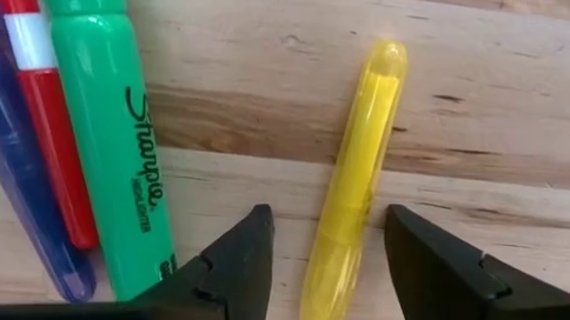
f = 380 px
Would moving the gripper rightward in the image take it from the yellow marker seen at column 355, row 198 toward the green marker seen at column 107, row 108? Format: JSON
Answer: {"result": "no"}
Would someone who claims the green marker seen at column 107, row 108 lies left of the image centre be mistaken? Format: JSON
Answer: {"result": "no"}
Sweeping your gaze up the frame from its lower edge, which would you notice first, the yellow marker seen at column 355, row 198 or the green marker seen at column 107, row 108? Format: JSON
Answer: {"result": "the yellow marker"}
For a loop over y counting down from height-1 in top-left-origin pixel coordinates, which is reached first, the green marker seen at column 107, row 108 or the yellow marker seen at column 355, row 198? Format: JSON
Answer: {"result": "the yellow marker"}
